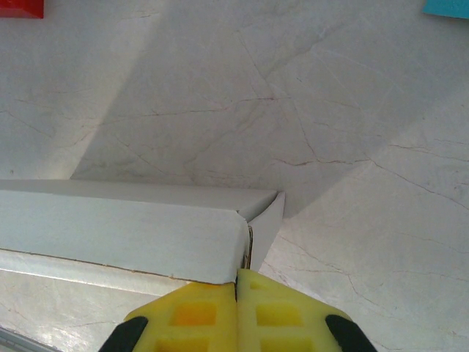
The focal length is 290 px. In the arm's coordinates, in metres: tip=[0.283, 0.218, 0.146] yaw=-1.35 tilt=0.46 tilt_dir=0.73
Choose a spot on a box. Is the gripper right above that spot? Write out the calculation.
Box: pixel (137, 237)
Going straight down, the gripper lands at: (244, 270)
Offset right in the image: about -0.039 m
Offset up in the image: about 0.012 m
Image right, in the arm's axes = (cos(yaw), sin(yaw)) = (cos(-1.35), sin(-1.35)) = (0.219, -0.976)
Image up, in the arm's axes = (-sin(yaw), cos(yaw)) = (0.976, 0.219)
Move = offset right * image right + offset up * image up = -0.039 * (0.219, -0.976) + 0.012 * (0.976, 0.219) = (0.003, 0.041) m
Target = tip + move = (0.283, 0.218) + (0.003, 0.041) = (0.286, 0.259) m
Length of the move = sqrt(0.003^2 + 0.041^2) = 0.041 m
Lined up (within 0.02 m)? 0.041 >= 0.02, so no
